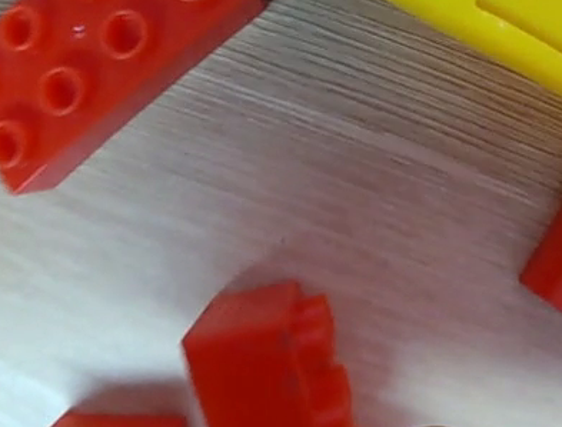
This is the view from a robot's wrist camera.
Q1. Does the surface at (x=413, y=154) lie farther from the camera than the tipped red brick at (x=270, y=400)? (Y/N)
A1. Y

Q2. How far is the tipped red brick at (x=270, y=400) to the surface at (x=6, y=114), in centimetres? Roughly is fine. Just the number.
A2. 8

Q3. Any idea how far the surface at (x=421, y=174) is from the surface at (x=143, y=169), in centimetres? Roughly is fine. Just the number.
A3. 6

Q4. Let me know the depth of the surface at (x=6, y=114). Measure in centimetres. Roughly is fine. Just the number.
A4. 11

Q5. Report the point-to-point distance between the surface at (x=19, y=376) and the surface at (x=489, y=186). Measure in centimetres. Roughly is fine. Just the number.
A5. 12

